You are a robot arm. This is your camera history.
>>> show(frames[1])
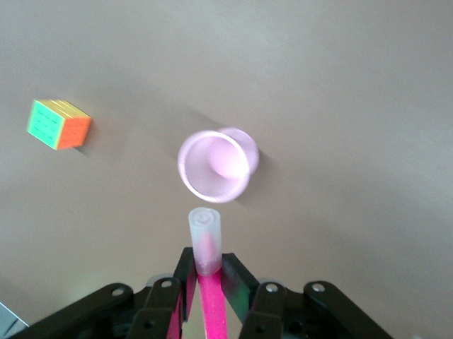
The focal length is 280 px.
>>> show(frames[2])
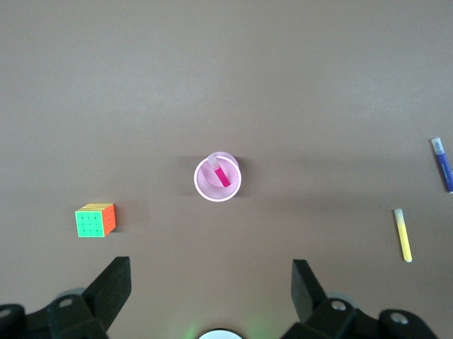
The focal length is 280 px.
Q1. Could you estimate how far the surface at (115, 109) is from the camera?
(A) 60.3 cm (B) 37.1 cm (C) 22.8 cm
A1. (A)

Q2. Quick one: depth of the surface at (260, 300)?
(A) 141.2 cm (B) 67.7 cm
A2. (B)

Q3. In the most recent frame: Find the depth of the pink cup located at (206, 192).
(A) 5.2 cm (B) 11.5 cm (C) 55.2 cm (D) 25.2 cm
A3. (C)

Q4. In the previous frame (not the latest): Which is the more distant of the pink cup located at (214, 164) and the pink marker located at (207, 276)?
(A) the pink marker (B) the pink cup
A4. (B)

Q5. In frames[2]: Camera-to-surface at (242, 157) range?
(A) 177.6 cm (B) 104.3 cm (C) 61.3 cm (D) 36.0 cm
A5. (C)

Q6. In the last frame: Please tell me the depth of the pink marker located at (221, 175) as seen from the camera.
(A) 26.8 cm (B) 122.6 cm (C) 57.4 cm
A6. (C)

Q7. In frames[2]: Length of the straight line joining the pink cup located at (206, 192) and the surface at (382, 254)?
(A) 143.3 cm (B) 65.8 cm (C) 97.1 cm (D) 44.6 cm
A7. (D)

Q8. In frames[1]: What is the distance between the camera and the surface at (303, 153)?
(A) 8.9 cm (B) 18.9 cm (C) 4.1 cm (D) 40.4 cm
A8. (D)

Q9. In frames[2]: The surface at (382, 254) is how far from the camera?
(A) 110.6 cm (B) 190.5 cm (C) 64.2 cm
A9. (C)

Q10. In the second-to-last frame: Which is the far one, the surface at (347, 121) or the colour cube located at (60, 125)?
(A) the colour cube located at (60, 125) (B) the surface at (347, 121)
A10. (A)

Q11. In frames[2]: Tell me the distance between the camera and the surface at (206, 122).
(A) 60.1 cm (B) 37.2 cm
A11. (A)

